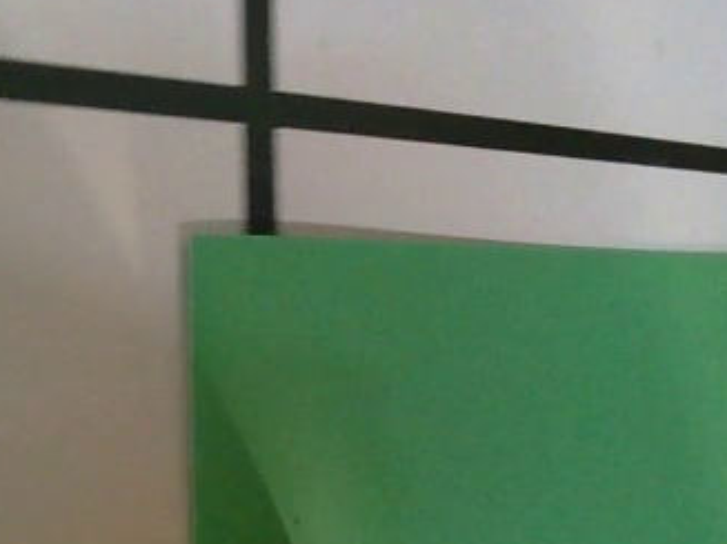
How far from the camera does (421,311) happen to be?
0.341 feet

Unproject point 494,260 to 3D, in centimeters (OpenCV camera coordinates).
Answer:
(1.6, -0.1, 11.0)

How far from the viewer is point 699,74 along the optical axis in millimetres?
133

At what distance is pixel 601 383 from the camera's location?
119 mm

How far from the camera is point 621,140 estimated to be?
0.12 metres

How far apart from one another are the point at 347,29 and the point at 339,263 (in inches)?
1.05

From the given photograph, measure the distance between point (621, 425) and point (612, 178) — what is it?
1.32 inches

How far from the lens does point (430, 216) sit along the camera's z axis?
0.347 ft

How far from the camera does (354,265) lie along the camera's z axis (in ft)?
0.33

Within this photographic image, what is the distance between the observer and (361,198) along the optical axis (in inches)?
3.97

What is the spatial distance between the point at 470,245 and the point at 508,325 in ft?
0.04

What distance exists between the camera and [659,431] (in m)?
0.12

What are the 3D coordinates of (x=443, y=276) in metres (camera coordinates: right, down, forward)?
(0.009, 0.001, 0.106)

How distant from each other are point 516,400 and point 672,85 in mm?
53

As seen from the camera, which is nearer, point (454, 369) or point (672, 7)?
point (454, 369)

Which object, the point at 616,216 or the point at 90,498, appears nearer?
the point at 90,498

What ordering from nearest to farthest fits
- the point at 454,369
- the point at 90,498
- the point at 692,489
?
the point at 90,498
the point at 454,369
the point at 692,489

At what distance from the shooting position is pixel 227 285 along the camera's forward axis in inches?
3.59

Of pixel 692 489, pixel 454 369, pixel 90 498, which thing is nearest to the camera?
pixel 90 498

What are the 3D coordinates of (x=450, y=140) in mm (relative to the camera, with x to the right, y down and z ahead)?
(10, -16, 108)

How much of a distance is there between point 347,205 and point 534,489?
0.04 metres

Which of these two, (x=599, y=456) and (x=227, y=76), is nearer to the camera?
(x=227, y=76)
